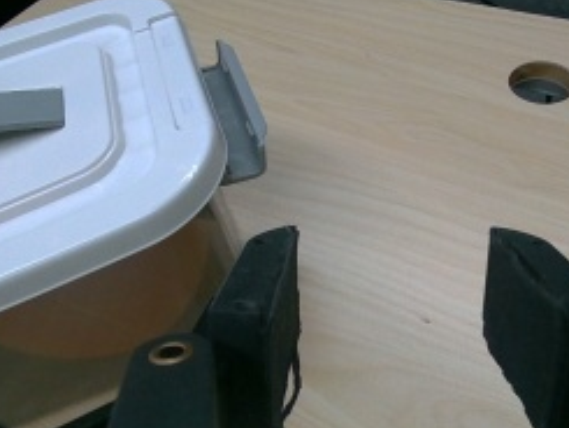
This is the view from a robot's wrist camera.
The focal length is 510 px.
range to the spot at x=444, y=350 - 260 millimetres.
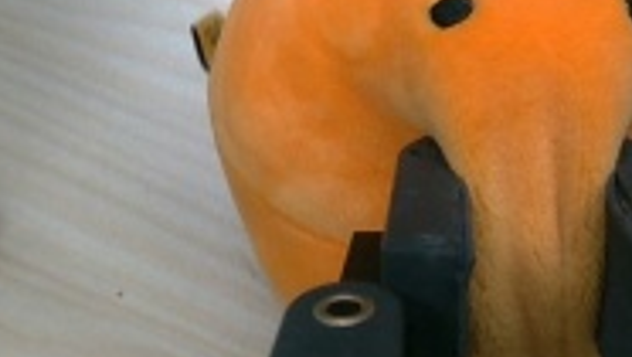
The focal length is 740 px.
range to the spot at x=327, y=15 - 126 millimetres.
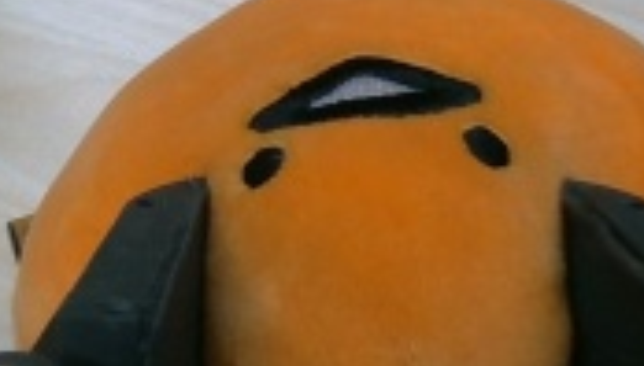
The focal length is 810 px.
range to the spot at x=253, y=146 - 106 millimetres.
